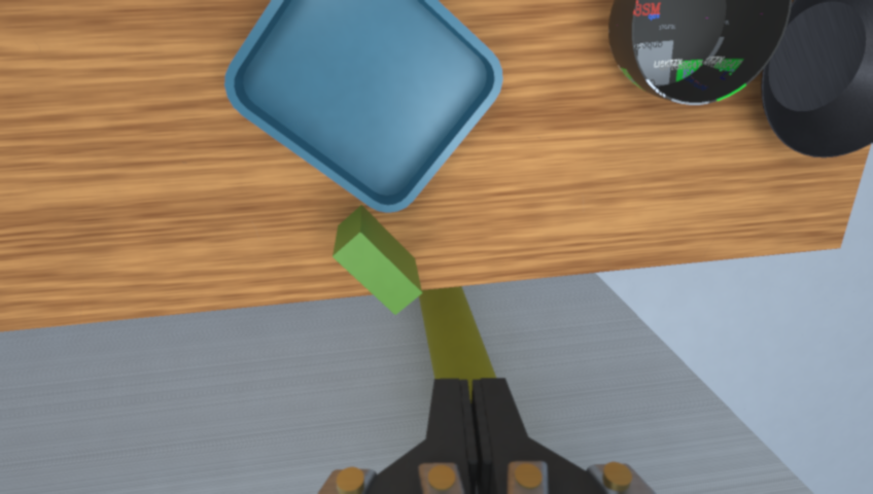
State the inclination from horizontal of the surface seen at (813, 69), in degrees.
0°.
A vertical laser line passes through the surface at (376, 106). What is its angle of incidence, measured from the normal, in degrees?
0°.
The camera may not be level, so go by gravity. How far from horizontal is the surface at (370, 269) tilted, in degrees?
0°.
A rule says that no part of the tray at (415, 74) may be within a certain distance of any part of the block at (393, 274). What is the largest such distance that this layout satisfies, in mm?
11 millimetres.
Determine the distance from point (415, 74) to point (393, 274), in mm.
165 millimetres.
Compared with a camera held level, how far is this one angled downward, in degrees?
66°.
